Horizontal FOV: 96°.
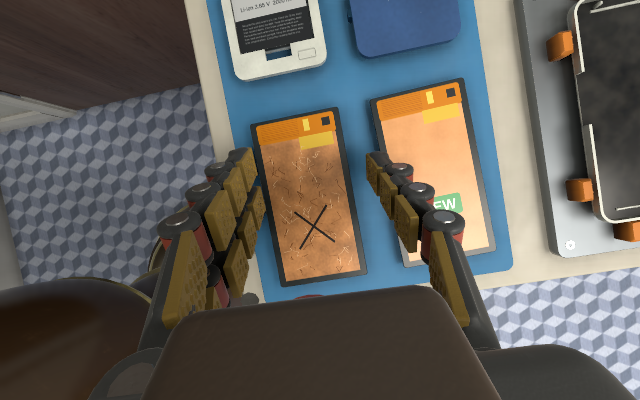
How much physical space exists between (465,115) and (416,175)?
5.1 centimetres

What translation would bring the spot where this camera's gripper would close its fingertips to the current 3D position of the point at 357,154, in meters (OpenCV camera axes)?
(0.031, -0.025, 0.041)

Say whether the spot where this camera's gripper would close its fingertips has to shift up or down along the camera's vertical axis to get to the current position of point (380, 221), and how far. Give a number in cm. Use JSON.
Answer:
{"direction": "down", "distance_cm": 2.4}

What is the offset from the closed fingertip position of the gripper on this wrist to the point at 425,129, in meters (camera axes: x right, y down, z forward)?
(0.075, -0.040, 0.028)

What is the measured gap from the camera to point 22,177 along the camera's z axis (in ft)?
3.78

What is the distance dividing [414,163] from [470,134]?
0.04 metres

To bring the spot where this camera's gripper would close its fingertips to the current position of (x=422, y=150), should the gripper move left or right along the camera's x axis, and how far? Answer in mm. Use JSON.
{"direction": "right", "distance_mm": 74}

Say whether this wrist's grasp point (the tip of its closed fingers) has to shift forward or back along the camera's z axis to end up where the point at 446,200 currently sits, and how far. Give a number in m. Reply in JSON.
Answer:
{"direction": "forward", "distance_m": 0.030}

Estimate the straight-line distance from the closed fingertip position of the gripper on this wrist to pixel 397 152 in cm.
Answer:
6.9

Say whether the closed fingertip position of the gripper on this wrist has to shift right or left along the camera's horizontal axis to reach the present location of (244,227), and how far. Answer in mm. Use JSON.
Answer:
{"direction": "left", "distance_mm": 34}

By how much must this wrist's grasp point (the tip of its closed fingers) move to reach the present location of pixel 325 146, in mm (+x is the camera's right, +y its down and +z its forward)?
(8, -29, 34)

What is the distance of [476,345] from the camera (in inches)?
2.74

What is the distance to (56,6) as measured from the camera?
0.58 meters

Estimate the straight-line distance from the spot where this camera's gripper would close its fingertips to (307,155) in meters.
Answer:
0.04

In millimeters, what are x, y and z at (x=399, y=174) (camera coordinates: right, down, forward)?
(41, -13, 148)

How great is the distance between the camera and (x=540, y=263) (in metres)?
0.21

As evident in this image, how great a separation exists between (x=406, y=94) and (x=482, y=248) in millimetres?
117

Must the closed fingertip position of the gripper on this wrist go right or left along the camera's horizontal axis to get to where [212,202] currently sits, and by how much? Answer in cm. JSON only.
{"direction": "left", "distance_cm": 3.9}

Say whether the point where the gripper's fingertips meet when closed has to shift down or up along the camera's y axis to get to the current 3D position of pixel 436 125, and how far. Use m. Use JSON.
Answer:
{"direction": "up", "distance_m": 0.042}

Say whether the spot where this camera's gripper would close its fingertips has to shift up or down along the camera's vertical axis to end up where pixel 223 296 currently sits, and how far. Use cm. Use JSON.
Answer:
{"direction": "down", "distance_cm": 4.8}
